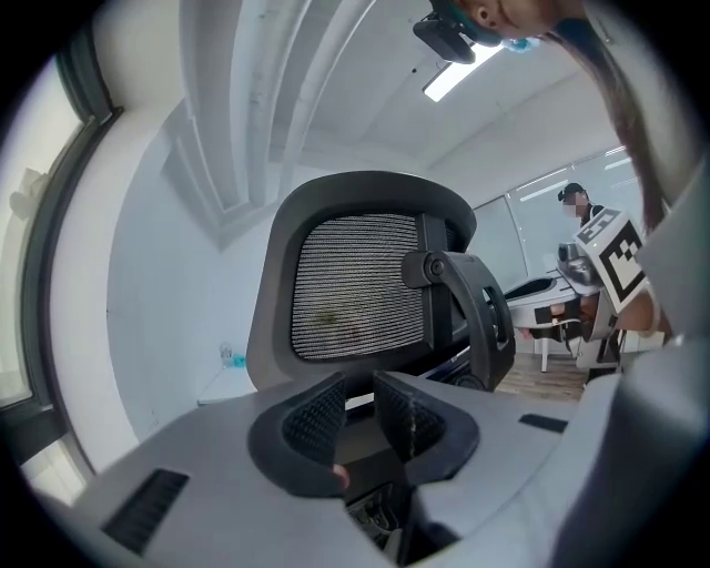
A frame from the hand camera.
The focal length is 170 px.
The distance from the camera to the spot at pixel (421, 344) comes out to 138 mm.
In this image, the depth of the dark armrest at (476, 311) is roughly 106 mm.
Of the spot at pixel (392, 246) and the spot at pixel (241, 201), the one sitting further away is the spot at pixel (241, 201).
The camera sees the spot at pixel (440, 223) at a depth of 141 mm.
The picture puts the spot at pixel (421, 263) at a depth of 131 mm.
The distance between the lens and the spot at pixel (359, 227) is 135 mm.
The estimated depth of the spot at pixel (320, 198) from the camera is 129 mm.
